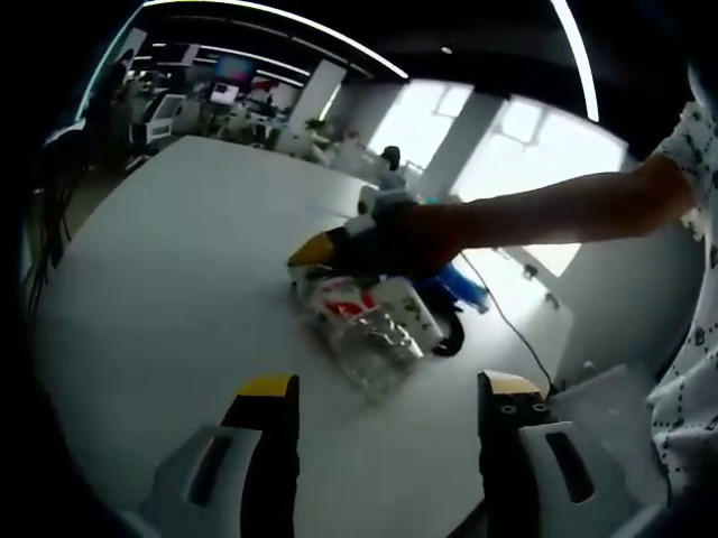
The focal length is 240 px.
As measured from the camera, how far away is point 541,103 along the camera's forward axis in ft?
6.20

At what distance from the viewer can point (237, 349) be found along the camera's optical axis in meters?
0.17

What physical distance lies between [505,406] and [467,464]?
16.1 centimetres

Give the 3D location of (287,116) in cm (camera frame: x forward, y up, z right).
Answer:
(425.9, 369.1, -217.7)

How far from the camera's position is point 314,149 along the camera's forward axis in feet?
7.68

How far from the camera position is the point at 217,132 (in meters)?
2.25

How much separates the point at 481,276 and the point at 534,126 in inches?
106.78

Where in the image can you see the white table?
(169, 291)

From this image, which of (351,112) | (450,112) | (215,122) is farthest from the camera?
(351,112)

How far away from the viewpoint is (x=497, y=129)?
7.839 feet

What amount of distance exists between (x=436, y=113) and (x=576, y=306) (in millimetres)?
3305

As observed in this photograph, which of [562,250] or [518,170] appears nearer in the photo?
[562,250]

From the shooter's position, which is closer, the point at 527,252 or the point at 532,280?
the point at 532,280

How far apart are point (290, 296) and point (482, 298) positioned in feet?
1.13

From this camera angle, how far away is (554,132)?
1.85 meters

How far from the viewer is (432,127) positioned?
3.12m

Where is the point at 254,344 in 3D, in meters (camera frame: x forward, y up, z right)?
(0.179, -0.059, -0.111)

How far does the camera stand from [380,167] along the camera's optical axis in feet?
5.80
